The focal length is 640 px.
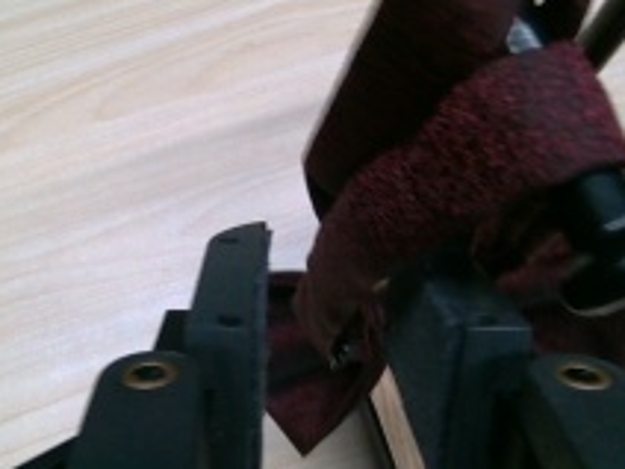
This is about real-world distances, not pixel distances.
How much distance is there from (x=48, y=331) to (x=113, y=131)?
9.3cm

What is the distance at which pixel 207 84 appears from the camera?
0.966 ft

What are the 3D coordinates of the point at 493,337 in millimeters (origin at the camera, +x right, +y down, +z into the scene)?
(23, 13, 80)

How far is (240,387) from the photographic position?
8.0cm

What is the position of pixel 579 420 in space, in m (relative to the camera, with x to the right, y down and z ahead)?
(0.028, 0.020, 0.067)

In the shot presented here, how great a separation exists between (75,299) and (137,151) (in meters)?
0.07

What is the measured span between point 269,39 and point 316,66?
2.6 cm

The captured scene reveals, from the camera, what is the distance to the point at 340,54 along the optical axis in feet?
0.99

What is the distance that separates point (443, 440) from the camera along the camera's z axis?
0.275 feet

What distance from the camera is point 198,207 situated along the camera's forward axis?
10.67 inches

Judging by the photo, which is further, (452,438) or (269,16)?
(269,16)

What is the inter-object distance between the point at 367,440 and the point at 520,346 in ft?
0.55

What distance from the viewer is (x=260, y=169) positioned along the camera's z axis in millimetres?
278

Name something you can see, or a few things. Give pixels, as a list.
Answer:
- dark red bow tie (464, 169)

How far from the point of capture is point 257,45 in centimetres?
30.3

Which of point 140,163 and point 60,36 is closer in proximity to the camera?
point 140,163

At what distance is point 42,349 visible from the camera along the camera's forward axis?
9.71 inches

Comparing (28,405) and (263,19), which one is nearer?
(28,405)
